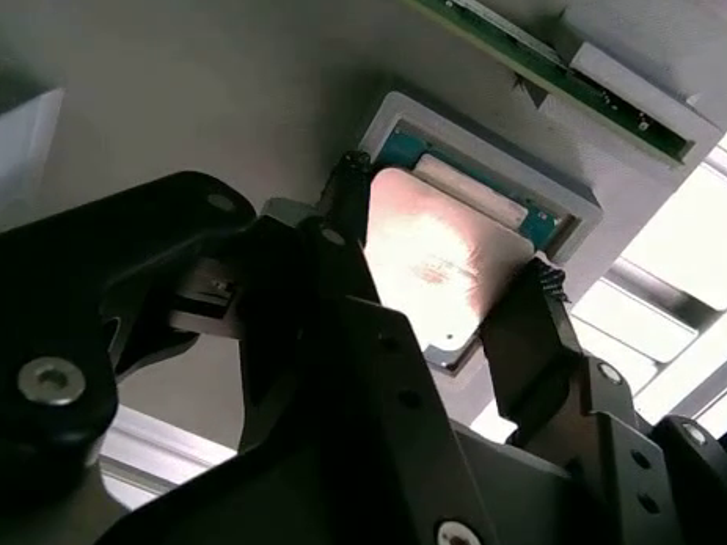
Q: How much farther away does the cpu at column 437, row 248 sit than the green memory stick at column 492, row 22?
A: Approx. 2.7 centimetres
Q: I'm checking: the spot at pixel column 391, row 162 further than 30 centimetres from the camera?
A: No
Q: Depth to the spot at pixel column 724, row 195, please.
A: Approx. 15.7 centimetres
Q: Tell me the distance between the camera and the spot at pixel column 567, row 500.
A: Approx. 8.4 centimetres
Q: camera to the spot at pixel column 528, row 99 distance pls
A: Approx. 14.2 centimetres
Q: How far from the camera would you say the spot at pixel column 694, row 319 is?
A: Approx. 18.0 centimetres
